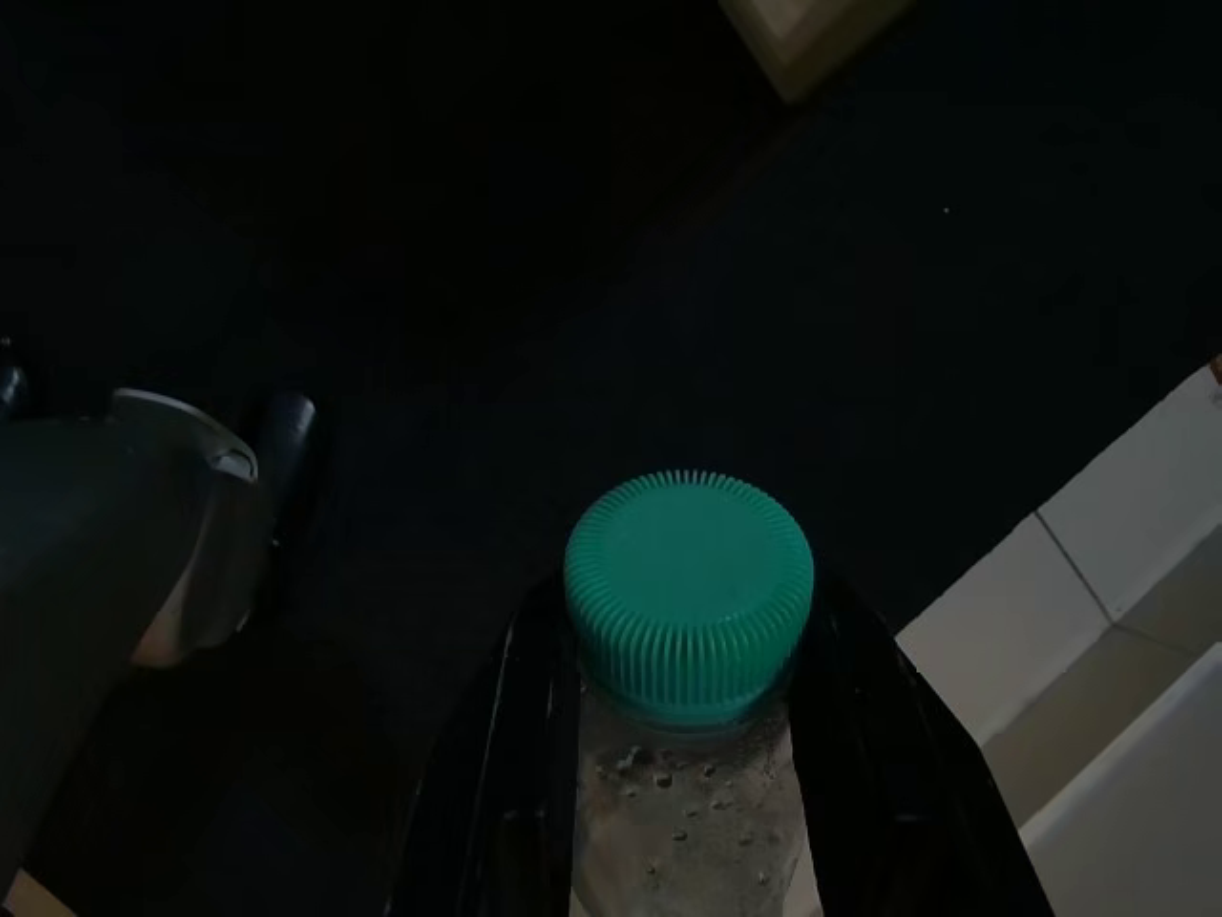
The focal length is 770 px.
### Set the gripper width for the ribbed green cap near column 690, row 568: how wide is it in metres?
Roughly 0.026 metres

### depth from camera for the ribbed green cap near column 690, row 568
Measure in metres.
Roughly 0.083 metres

